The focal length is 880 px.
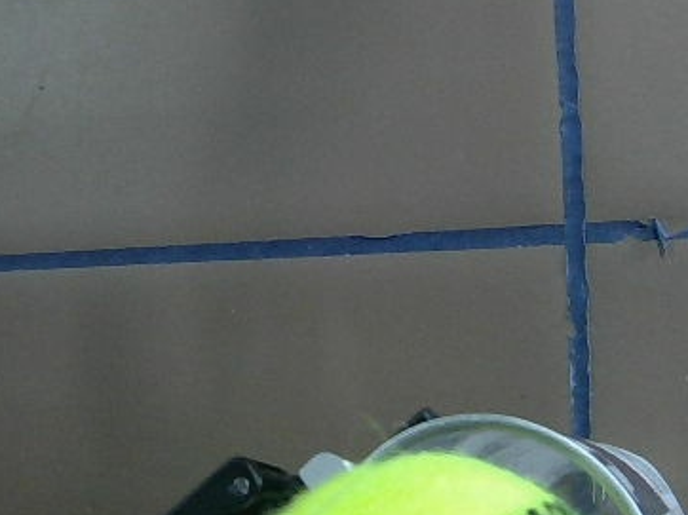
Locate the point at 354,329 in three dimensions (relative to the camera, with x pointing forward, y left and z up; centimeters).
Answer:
(44.1, -0.5, -3.6)

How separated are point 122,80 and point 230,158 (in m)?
0.095

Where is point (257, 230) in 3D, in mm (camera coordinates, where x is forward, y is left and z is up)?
(473, 46, 14)

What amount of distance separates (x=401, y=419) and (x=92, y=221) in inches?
8.67

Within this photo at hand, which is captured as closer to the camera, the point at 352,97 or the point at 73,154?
the point at 352,97

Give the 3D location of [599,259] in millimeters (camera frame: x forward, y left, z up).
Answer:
(401, -117, -1)

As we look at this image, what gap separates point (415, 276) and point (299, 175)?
8.6cm

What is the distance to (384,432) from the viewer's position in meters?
0.426

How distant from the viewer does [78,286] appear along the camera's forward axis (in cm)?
51.0

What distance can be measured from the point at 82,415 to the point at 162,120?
172 millimetres

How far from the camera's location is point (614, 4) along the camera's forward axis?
1.374ft

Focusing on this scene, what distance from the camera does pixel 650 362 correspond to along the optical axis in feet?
1.266

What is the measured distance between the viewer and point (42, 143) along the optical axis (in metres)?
0.540

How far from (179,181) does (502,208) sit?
186mm

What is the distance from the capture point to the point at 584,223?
407 millimetres

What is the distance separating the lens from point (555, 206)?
1.356ft

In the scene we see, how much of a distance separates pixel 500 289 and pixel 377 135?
0.343ft

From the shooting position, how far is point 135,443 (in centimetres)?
47.8

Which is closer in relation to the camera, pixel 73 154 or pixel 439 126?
pixel 439 126

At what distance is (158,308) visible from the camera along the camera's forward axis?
1.599ft

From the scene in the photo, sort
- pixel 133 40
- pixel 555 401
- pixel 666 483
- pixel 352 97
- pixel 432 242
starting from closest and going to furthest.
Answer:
pixel 666 483
pixel 555 401
pixel 432 242
pixel 352 97
pixel 133 40

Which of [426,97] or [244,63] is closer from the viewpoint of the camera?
[426,97]

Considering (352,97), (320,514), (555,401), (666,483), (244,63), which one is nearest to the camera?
(320,514)
